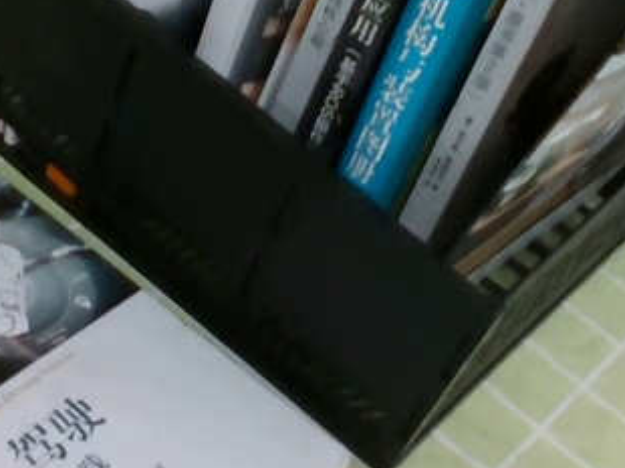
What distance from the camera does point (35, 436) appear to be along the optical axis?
415 millimetres

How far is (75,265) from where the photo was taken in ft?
1.57

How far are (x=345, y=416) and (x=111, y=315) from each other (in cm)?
9.7

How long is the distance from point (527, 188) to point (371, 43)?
72 millimetres

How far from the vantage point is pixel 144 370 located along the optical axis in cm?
45.3

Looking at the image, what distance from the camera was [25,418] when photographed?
1.376 feet

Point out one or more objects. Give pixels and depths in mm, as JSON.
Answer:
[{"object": "holder", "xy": [218, 220], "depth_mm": 453}]

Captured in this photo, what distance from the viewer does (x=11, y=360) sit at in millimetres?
435

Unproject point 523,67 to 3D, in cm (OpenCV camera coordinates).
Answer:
(6.9, -5.4, 40.0)

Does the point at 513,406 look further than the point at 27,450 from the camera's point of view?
Yes

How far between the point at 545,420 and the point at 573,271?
6.5 cm

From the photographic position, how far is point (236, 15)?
0.45 m

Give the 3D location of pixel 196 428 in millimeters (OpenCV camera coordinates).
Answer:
(-42, 71, 442)

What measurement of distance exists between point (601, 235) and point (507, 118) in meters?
0.12

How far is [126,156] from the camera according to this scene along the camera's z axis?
0.47 m

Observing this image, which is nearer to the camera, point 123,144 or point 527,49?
point 527,49

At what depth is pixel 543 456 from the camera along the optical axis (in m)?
0.49
